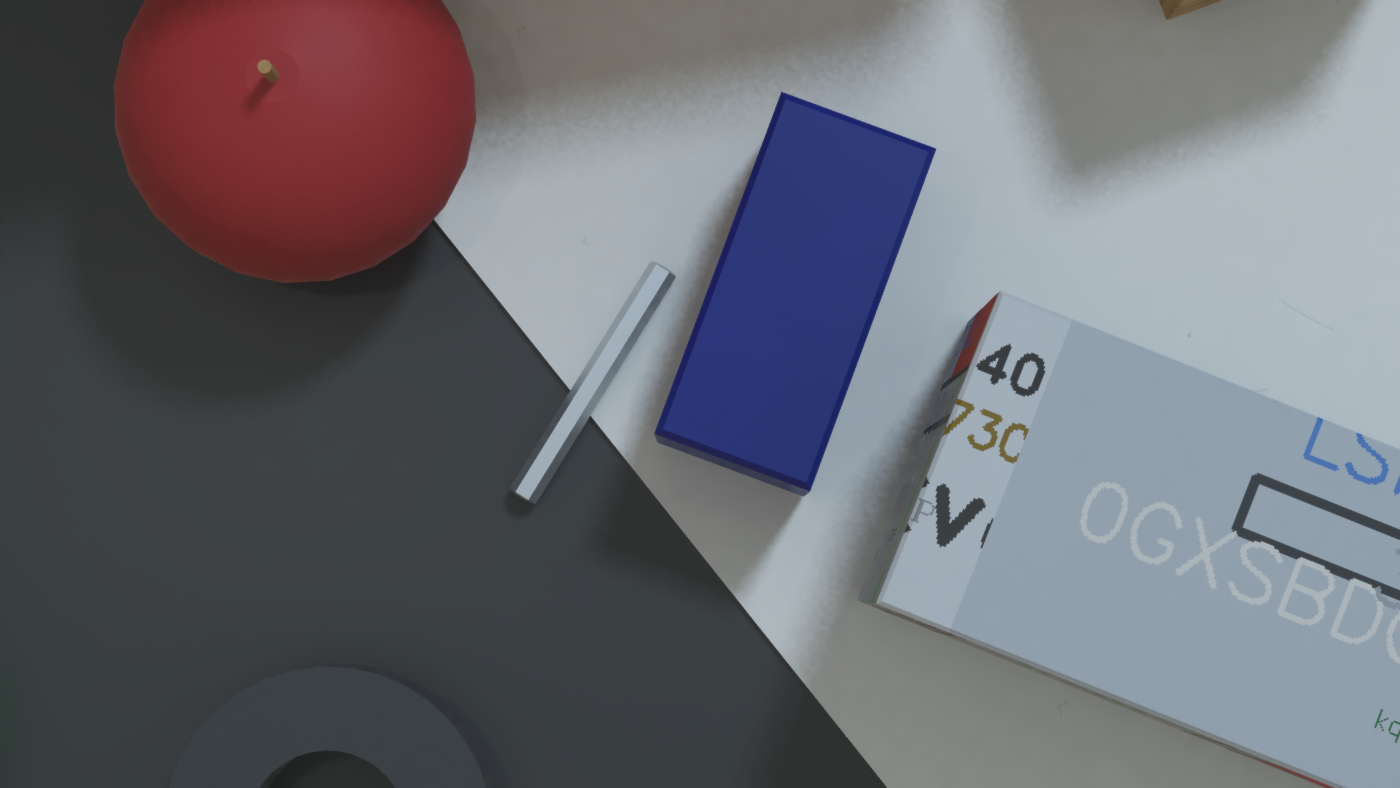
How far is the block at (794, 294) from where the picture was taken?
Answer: 58 cm.
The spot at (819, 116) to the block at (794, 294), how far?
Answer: 3 cm.
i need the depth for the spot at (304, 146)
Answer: 56 cm.
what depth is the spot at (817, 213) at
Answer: 58 cm.
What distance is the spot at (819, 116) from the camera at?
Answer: 58 cm.
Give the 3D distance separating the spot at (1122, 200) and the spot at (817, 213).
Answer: 8 cm.
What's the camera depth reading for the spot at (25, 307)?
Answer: 62 cm.
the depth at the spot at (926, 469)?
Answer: 56 cm.
